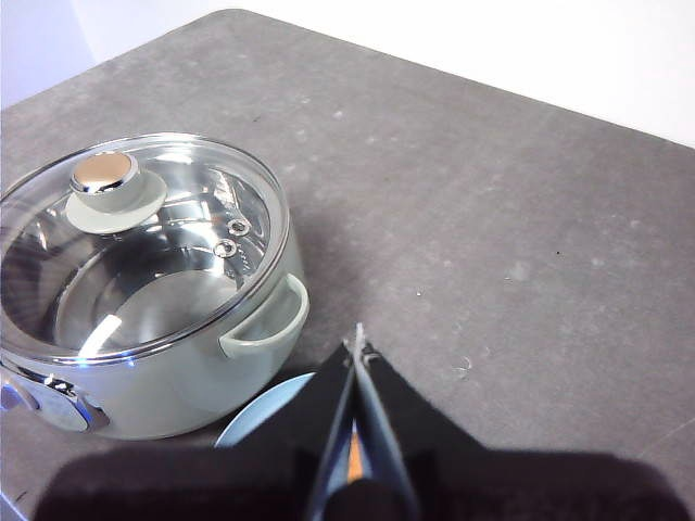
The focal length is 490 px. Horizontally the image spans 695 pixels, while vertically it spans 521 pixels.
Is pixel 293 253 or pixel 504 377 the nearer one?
pixel 293 253

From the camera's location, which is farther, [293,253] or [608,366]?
[608,366]

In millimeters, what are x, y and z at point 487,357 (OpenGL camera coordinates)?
(120, -91, -452)

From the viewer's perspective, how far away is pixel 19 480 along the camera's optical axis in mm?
384

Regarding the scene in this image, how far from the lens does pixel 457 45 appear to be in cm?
77.5

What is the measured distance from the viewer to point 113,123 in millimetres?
714

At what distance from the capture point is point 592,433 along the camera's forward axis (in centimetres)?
40.2

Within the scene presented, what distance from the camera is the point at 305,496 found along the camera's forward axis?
67mm

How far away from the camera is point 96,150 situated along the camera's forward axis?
419 millimetres

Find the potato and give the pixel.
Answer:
(354, 465)

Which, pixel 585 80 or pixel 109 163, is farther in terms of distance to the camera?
pixel 585 80

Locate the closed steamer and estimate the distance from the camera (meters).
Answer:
(163,357), 0.308 meters

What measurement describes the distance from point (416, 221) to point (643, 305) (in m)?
0.246

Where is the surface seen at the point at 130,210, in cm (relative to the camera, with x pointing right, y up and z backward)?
(-15.3, 3.3, -33.4)

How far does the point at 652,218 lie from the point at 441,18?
435 millimetres

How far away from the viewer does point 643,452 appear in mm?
391

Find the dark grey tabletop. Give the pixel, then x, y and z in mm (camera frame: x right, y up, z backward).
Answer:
(490,195), at (164, 77, -599)

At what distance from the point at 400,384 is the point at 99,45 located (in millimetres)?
1609

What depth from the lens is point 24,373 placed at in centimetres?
31.2

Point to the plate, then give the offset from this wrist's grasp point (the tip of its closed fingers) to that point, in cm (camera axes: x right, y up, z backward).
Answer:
(256, 410), offset (-8.1, -9.8, -26.7)

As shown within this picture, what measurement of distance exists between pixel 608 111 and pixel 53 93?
0.839 metres
